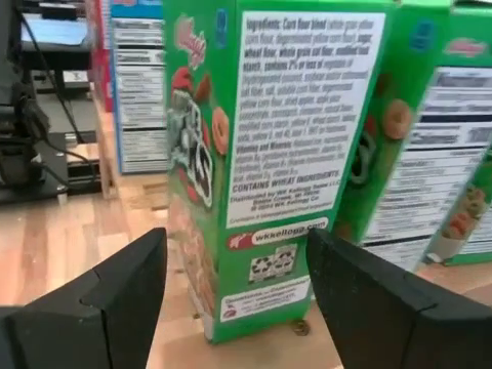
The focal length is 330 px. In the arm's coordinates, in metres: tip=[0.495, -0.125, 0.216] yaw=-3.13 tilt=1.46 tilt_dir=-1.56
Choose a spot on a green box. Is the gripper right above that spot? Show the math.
Green box: pixel (271, 154)
Spot straight below the gripper: (235, 284)
Offset right in the picture ≈ 0.004 m
Offset up in the picture ≈ -0.005 m, ignoring height (the point only appears above the landing spot because of the viewpoint)
Picture right, in the arm's axes = (cos(yaw), sin(yaw)) = (cos(-3.13), sin(-3.13)) = (-1.000, -0.012)
Picture up, in the arm's axes = (-sin(yaw), cos(yaw)) = (0.012, -1.000)
Move = offset right × picture right + offset up × picture up = 0.004 × (-1.000, -0.012) + (-0.005) × (0.012, -1.000) = (-0.004, 0.005) m
Goal = tip + move = (0.495, -0.125) + (-0.004, 0.005) = (0.491, -0.120) m
Length of the move = √((-0.004)² + 0.005²) = 0.006 m
Lined up (within 0.02 m)? 0.006 < 0.02, so yes
